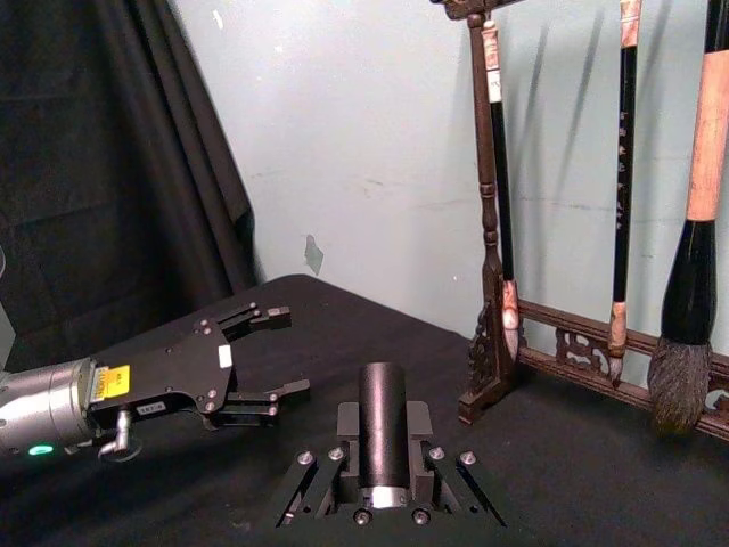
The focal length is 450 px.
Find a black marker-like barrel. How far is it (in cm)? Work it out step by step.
Pixel: (383, 403)
Edges: (383, 362), (385, 485)
Size in the image = √((385 - 383)² + (485 - 362)²) = 123 px
True size ≈ 3.9 cm
Depth = focal length × true size / size in the image = 450 × 3.9 / 123 = 14.3 cm
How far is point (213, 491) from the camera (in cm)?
38.6
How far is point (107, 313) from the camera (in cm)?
84.6
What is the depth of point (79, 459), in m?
0.466
